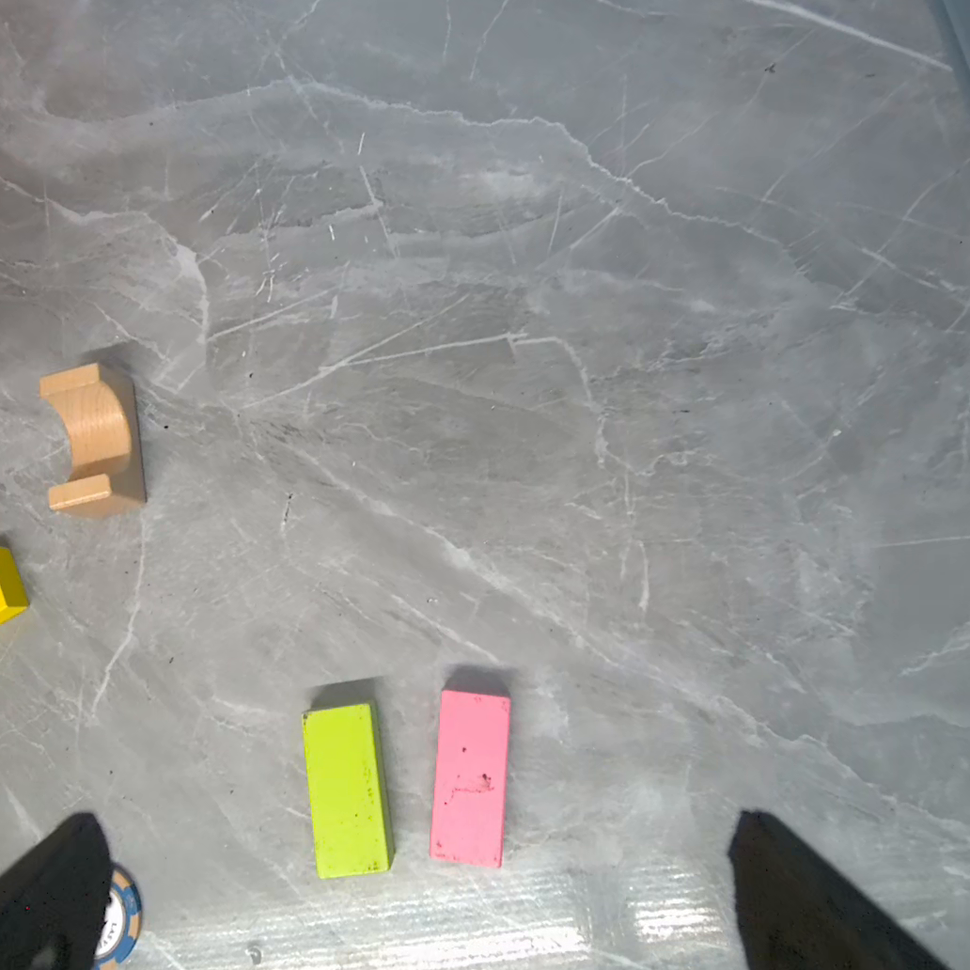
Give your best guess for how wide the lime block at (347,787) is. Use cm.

3.1 centimeters

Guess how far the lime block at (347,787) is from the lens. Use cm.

25.6 centimeters

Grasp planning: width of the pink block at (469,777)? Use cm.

2.8 centimeters

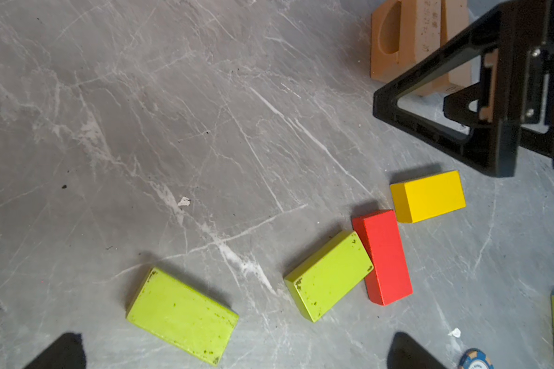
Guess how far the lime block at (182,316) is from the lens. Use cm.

18.4 centimeters

